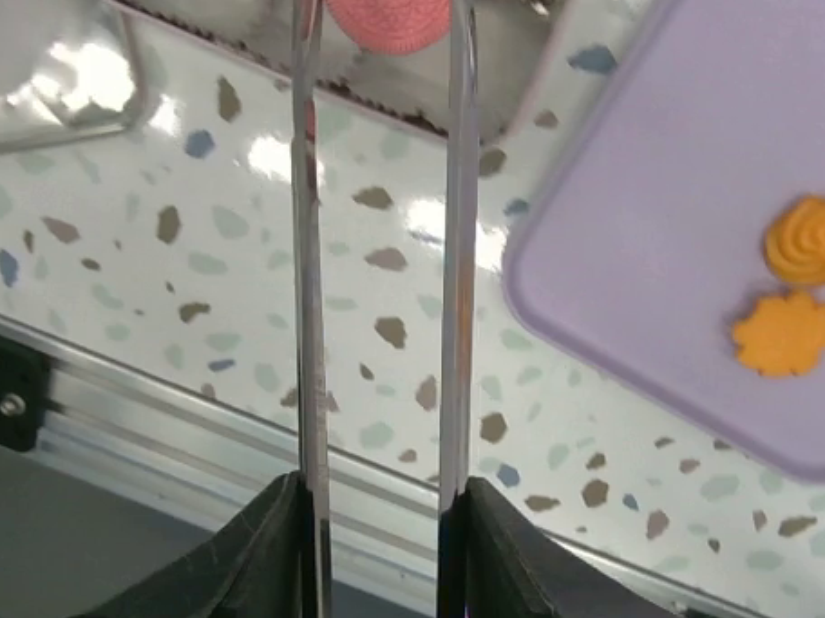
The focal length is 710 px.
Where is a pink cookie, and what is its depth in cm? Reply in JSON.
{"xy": [393, 15], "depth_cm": 18.8}
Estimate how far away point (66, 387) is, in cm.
42.3
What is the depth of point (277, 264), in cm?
36.9
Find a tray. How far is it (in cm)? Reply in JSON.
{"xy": [702, 127], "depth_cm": 30.8}
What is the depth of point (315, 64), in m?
0.292
